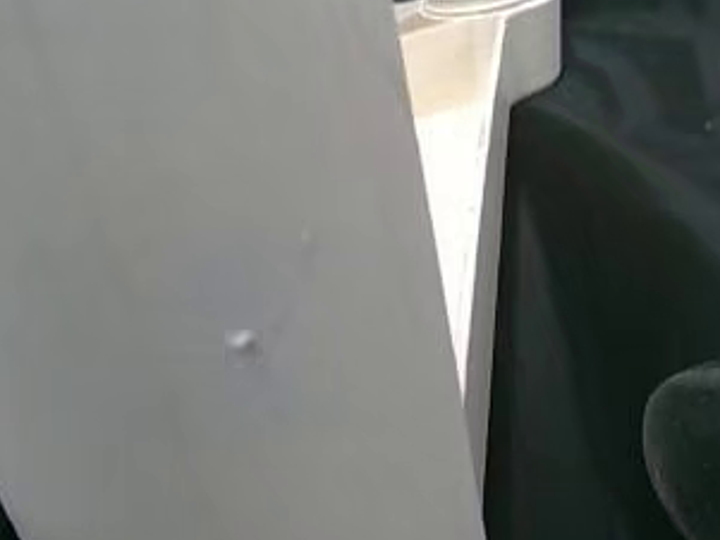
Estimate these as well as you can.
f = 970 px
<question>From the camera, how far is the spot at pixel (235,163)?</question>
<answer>5.8 cm</answer>
